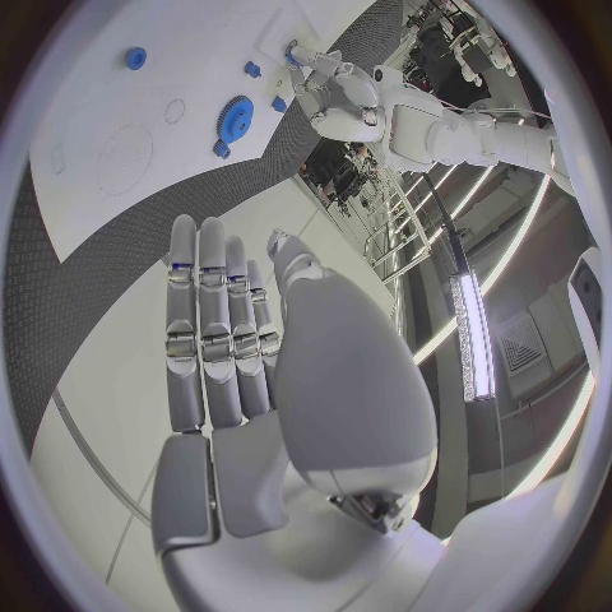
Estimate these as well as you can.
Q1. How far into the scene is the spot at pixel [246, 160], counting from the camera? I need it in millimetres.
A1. 272

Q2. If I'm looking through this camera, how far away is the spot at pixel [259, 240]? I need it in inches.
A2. 42.5

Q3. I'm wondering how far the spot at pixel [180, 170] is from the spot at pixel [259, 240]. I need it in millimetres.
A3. 958

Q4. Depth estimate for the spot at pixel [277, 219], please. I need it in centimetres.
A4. 112.2

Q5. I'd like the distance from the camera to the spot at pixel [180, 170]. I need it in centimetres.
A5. 15.4

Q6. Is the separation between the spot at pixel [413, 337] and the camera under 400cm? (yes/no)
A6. yes

